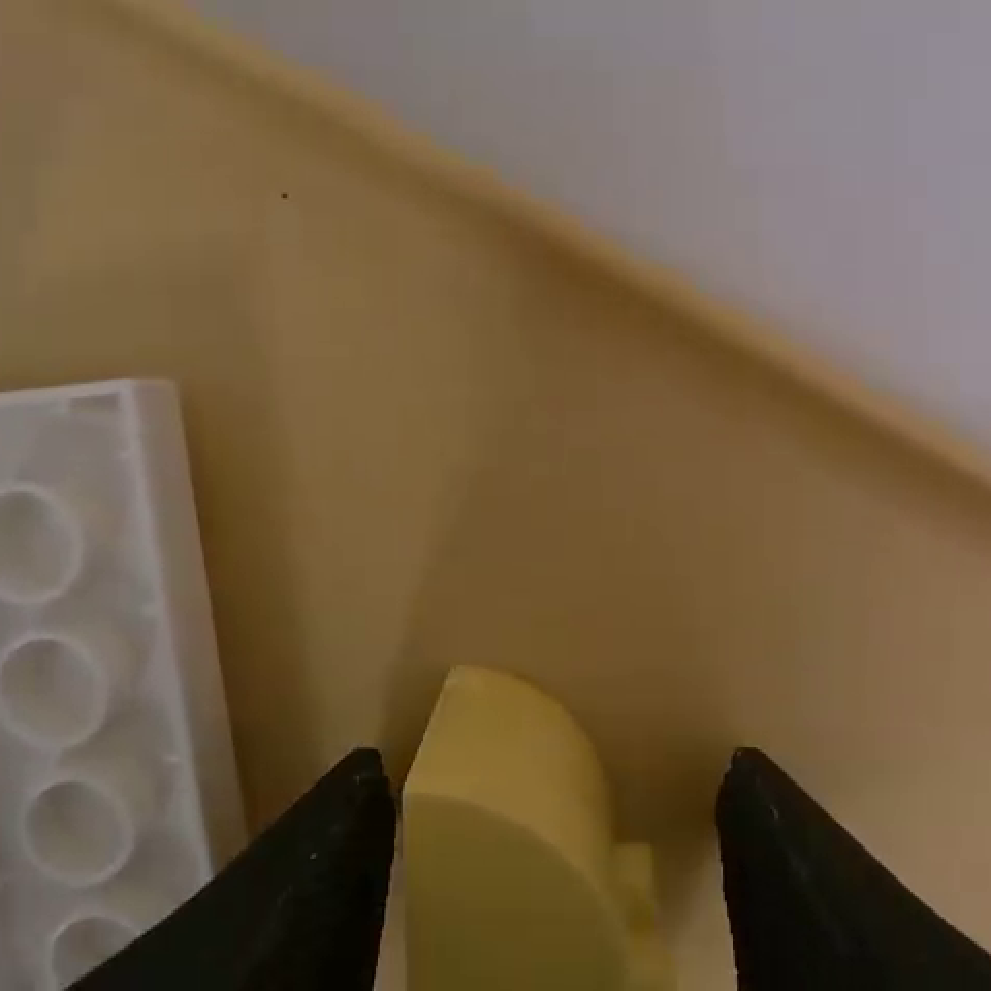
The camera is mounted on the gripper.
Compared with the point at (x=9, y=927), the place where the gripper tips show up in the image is higher.
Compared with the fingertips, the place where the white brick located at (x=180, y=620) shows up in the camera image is higher.
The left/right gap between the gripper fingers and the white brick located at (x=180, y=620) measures 3.9 centimetres left.
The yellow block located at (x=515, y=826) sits 2.4 centimetres from the gripper's fingertips.
